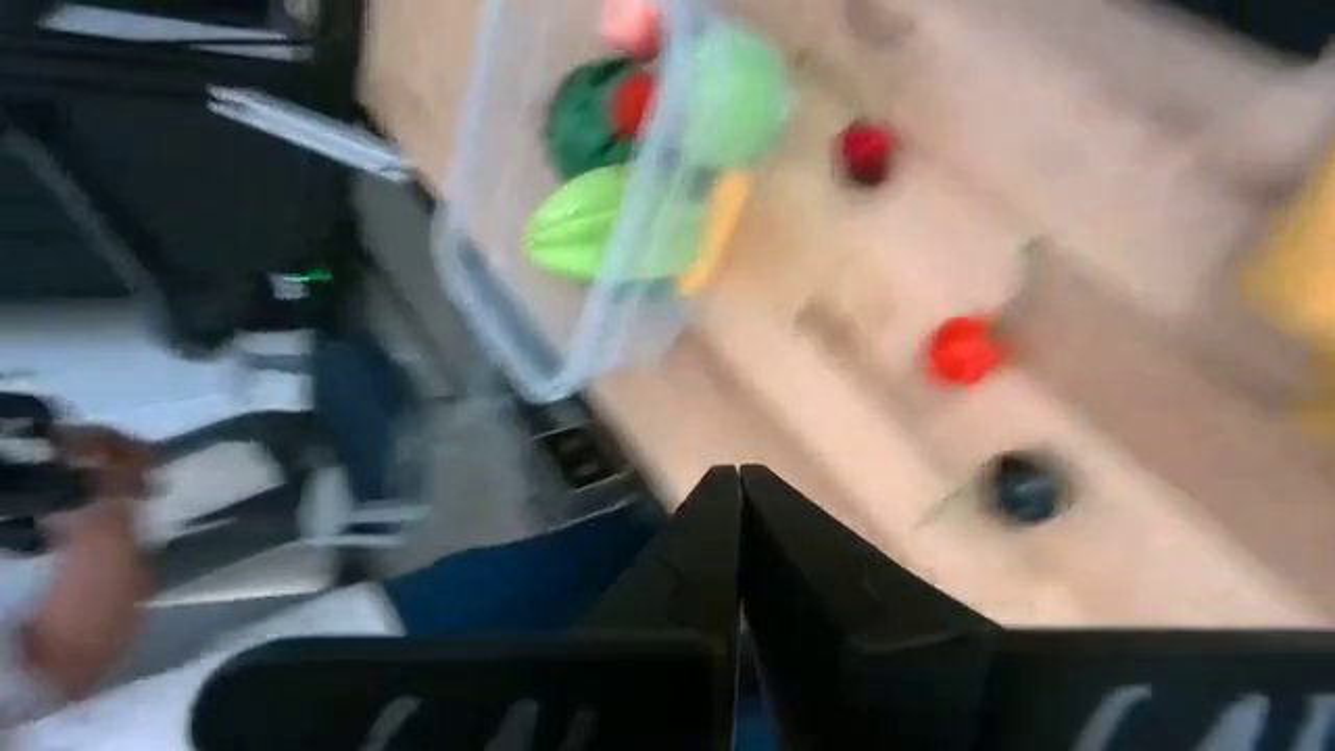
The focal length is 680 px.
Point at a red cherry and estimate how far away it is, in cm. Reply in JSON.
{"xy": [966, 353], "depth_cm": 22.3}
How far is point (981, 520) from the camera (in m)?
0.248
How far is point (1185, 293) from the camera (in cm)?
19.3
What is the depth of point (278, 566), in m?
1.615
